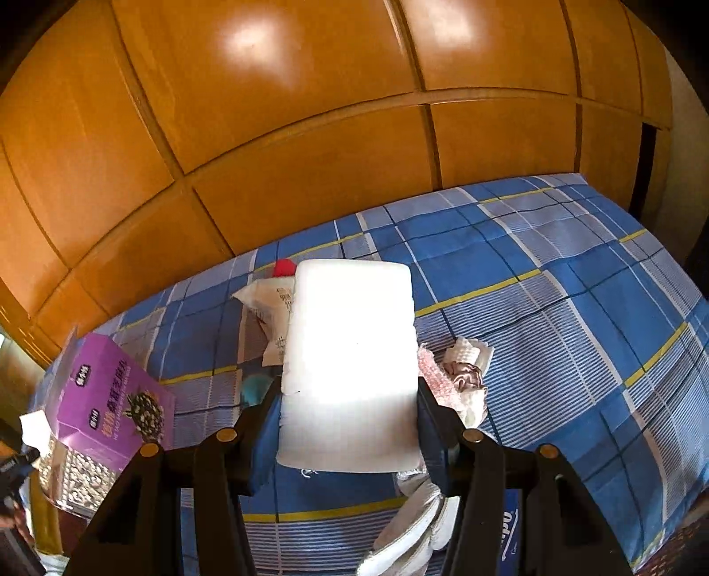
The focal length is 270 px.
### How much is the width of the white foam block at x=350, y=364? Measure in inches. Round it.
2 inches

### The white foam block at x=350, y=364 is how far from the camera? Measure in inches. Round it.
4 inches

